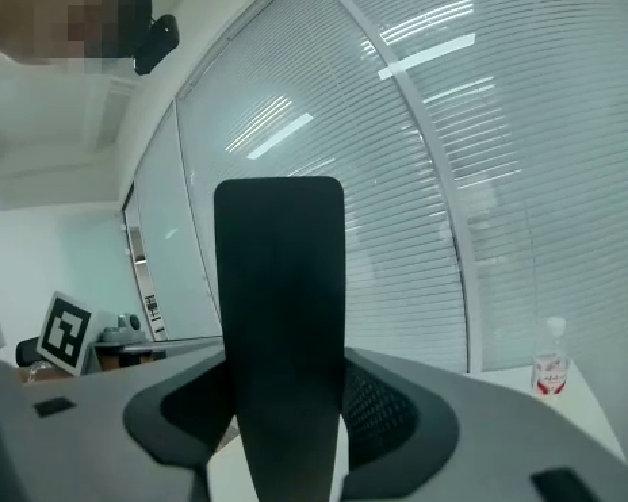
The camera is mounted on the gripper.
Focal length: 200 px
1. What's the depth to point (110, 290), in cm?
179.6
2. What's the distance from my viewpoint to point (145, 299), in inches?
82.2
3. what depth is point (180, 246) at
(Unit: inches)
43.4
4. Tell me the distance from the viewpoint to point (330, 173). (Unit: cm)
59.6
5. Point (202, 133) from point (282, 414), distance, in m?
1.185
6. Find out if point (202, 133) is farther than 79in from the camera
No.
